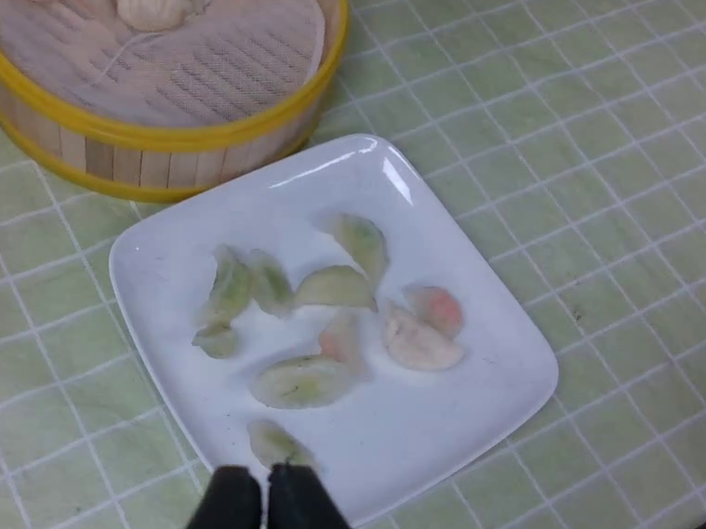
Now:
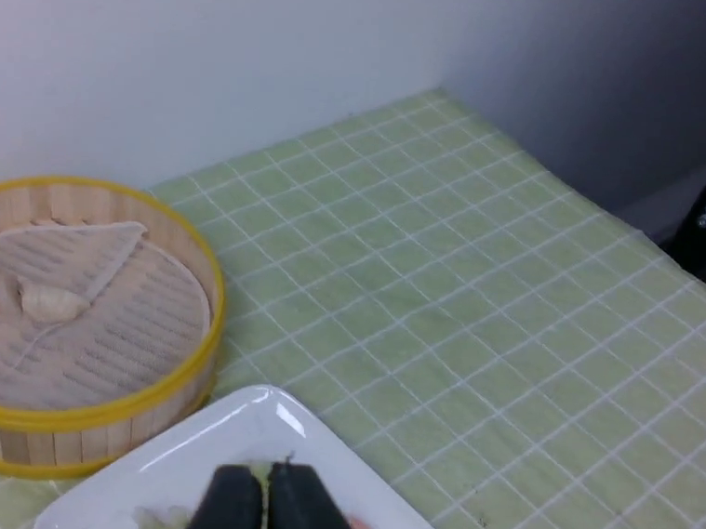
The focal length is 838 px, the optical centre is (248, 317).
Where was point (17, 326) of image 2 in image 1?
[111, 28]
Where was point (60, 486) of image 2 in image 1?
[142, 209]
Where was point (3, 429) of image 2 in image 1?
[89, 138]
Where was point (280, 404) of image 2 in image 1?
[386, 159]
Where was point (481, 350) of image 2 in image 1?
[615, 131]
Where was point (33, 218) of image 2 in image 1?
out of view
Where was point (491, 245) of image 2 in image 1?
[653, 12]
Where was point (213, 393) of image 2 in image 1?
[314, 136]
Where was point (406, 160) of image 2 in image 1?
out of view
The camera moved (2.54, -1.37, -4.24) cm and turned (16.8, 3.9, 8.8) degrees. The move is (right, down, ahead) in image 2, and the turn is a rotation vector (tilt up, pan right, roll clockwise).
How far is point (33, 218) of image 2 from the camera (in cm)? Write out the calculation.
Match in image 1: out of view, so can't triangulate
Estimated depth ≈ 73.6 cm
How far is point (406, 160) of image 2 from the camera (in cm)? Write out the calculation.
Match in image 1: out of view, so can't triangulate
Estimated depth ≈ 92.6 cm
